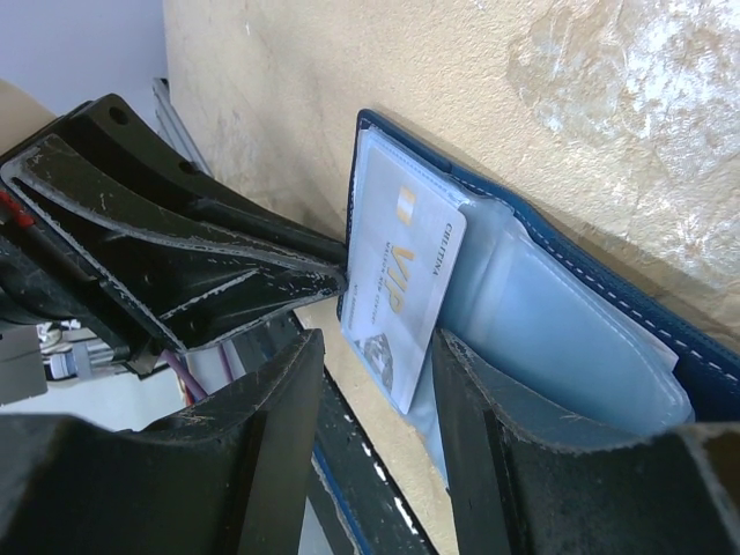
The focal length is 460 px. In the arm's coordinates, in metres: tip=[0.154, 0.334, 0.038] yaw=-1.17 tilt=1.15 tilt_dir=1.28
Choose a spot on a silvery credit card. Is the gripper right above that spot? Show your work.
Silvery credit card: at (407, 231)
Spot straight below the gripper: (410, 331)
Error right in the picture: about 0.002 m
Error up in the picture: about 0.034 m
Picture right, in the arm's axes = (cos(yaw), sin(yaw)) = (cos(-1.17), sin(-1.17)) = (0.390, -0.921)
Picture up, in the arm's axes = (-sin(yaw), cos(yaw)) = (0.921, 0.390)
Move = error right * picture right + error up * picture up = 0.002 * (0.390, -0.921) + 0.034 * (0.921, 0.390) = (0.032, 0.011) m
New position = tip + move = (0.154, 0.334) + (0.032, 0.011) = (0.186, 0.345) m
Length of the move = sqrt(0.032^2 + 0.011^2) = 0.034 m
Lined up (within 0.02 m)? 0.034 >= 0.02, so no
